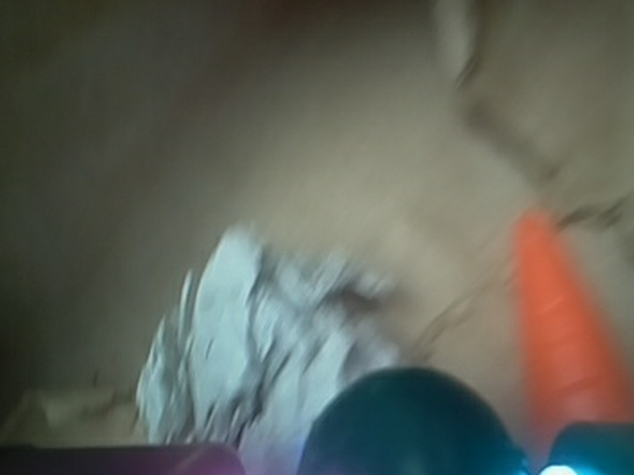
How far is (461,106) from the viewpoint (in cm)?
13.6

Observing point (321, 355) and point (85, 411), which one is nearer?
point (321, 355)

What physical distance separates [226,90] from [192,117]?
1.0cm

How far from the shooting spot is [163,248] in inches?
5.72

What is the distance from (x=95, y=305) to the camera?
14.5cm

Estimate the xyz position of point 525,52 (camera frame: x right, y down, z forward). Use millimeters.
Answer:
(47, -42, 131)

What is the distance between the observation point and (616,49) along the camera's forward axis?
128 millimetres

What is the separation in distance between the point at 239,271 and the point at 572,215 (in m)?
0.074

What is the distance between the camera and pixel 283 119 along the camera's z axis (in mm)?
144

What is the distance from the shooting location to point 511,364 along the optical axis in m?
0.127

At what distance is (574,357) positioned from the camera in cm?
12.3

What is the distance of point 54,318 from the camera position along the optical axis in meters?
0.143

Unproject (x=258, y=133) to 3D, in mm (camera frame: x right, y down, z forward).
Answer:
(-14, -25, 145)

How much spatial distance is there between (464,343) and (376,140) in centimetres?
5.2

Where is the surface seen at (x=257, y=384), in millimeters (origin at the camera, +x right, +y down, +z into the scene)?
(-11, 27, 108)

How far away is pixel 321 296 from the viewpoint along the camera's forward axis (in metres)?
0.113

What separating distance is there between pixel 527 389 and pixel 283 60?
9.4 cm

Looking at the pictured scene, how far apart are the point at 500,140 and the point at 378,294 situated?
45 mm

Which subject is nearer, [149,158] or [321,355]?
[321,355]
